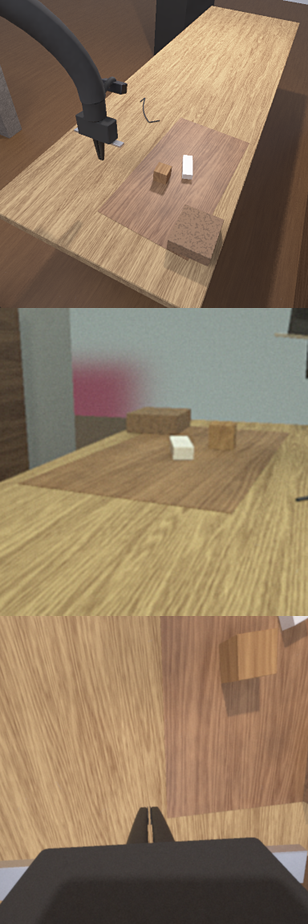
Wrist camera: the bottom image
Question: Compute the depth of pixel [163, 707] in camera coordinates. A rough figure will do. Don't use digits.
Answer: Nine inches.

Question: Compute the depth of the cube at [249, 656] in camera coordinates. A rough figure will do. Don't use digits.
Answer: Eight inches.

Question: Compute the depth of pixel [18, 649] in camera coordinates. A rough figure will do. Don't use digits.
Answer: Eight inches.

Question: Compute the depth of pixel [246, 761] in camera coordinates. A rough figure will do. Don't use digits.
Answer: Eleven inches.

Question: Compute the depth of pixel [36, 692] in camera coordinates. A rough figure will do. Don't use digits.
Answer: Eight inches.

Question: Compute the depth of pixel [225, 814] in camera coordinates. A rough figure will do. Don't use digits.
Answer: Eleven inches.

